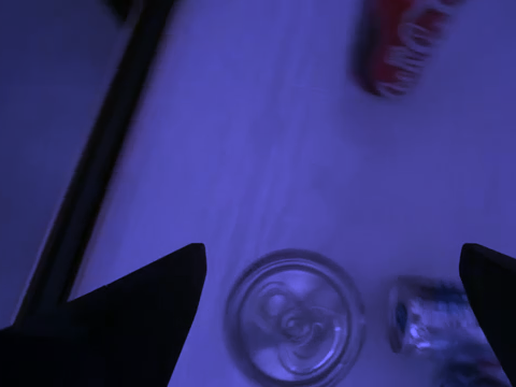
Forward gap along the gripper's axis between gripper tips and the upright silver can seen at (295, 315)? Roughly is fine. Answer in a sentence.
The forward offset of the upright silver can seen at (295, 315) from the gripper's fingertips along the gripper's axis is 18 millimetres.

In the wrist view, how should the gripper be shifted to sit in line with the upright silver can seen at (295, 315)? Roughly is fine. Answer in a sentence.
To face the upright silver can seen at (295, 315) head-on, the hand should translate 11 millimetres to the left and 37 millimetres down.

